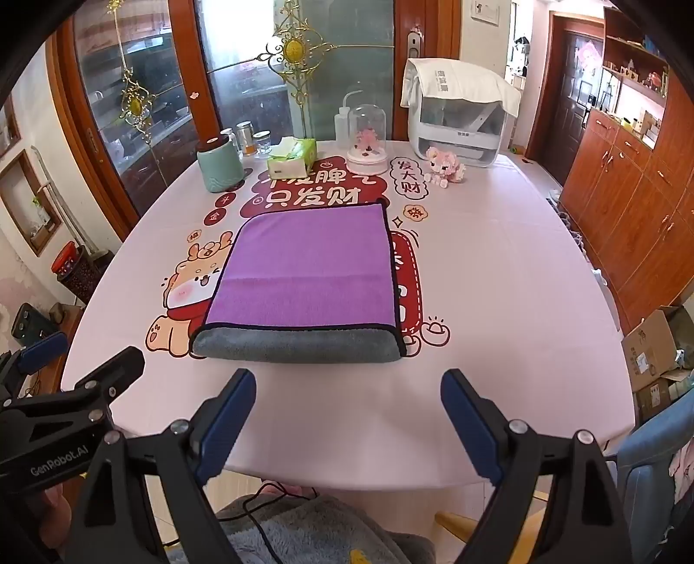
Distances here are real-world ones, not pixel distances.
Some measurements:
Point (550, 228) and point (297, 440) are sixty-seven centimetres apart.
Going straight from point (474, 264) to point (354, 231) covers twenty-two centimetres.
Comparing point (354, 231) and point (297, 440), the smaller distance from the camera belongs to point (297, 440).
Along the camera's viewing axis, point (550, 228) is forty-eight centimetres out.
The range from the camera to point (540, 166) is two hundred twenty-seven centimetres.
Along the camera's viewing axis, point (352, 239) is forty-six centimetres out.
The camera is separated from point (474, 264) by forty-two centimetres.
